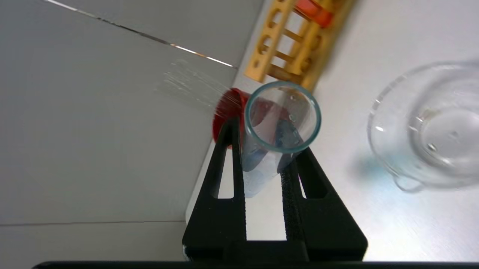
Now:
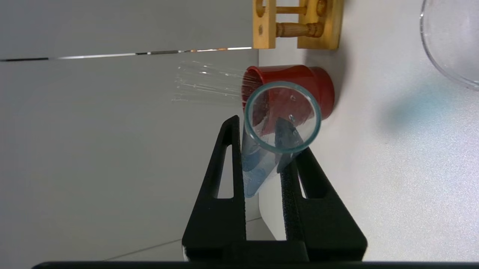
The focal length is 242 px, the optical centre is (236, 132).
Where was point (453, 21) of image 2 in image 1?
[388, 118]
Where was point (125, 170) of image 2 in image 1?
[67, 135]
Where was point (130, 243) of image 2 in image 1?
[37, 213]
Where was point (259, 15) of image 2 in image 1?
[260, 52]
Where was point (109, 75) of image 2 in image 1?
[90, 37]
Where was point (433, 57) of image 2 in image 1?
[370, 137]
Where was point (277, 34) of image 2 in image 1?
[268, 72]
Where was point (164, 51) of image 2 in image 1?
[155, 38]
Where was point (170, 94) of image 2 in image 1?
[144, 79]
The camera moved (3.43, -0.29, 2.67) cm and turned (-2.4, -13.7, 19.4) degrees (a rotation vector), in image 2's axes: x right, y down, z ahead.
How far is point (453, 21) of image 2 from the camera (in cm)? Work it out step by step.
Match in image 1: (388, 118)
Lens distortion: small
Corrected for the turn = (388, 118) rotated by (2.4, 13.7, -19.4) degrees = (466, 32)
Parallax in x = 466 - 453 = 13 px
Pixels from centre = 466 - 236 = 230 px
Depth = (focal length * move right - pixels from centre * move ahead) / parallax = (242 * 3.43 - 230 * 2.67) / 13 = (830.06 - 614.1) / 13 = 215.96 / 13 = 16.6 cm
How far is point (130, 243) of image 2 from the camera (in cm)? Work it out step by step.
Match in image 1: (37, 213)
Lens distortion: small
Corrected for the turn = (37, 213) rotated by (2.4, 13.7, -19.4) degrees = (150, 236)
Parallax in x = 150 - 130 = 20 px
Pixels from centre = 150 - 236 = -86 px
Depth = (focal length * move right - pixels from centre * move ahead) / parallax = (242 * 3.43 - (-86) * 2.67) / 20 = (830.06 - (-229.62)) / 20 = 1059.68 / 20 = 53.0 cm
